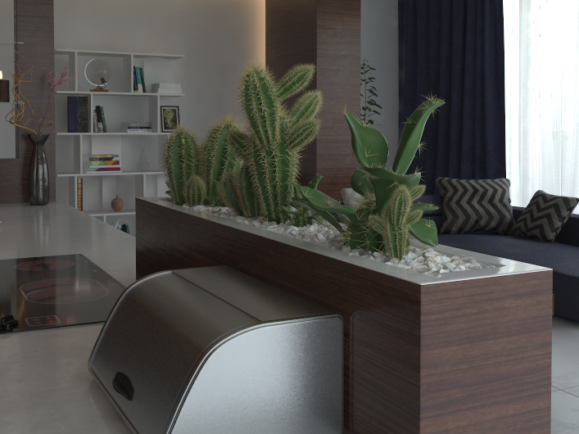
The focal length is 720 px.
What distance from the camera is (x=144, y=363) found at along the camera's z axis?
876 mm

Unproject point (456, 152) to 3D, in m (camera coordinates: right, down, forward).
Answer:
(1.65, -0.64, 7.13)

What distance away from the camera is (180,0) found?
22.3ft

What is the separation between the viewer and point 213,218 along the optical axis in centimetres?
124

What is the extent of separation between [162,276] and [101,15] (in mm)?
5957

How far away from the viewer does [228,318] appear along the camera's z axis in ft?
2.71

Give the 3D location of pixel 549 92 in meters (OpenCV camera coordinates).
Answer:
(2.23, -1.07, 6.18)

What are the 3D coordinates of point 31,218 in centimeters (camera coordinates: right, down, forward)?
(-105, 0, 293)

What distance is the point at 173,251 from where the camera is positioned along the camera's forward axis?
55.0 inches

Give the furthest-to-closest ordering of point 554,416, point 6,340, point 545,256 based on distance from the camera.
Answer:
point 545,256
point 554,416
point 6,340

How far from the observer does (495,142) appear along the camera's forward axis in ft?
21.9

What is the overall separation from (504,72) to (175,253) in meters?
5.74

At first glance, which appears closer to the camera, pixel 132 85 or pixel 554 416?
pixel 554 416

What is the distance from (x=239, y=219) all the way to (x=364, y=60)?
6743mm

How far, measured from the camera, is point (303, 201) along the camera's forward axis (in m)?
0.93

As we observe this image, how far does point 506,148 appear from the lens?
262 inches

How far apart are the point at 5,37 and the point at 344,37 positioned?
117 inches

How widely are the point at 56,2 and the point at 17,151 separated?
3.27 meters

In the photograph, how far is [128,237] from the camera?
94.6 inches

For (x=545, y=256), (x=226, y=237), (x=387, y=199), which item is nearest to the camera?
(x=387, y=199)

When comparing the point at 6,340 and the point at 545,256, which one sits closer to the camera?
the point at 6,340

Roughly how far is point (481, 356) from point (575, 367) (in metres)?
3.04

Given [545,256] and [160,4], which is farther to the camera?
[160,4]
